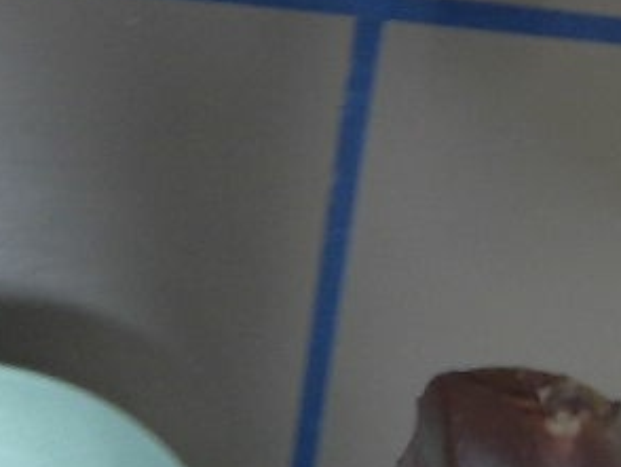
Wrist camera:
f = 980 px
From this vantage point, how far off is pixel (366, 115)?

317 millimetres

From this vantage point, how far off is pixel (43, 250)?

326 millimetres

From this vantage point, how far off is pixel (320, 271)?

338 millimetres

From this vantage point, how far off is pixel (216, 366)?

349 millimetres

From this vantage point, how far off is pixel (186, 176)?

320 millimetres

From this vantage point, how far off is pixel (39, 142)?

311 millimetres

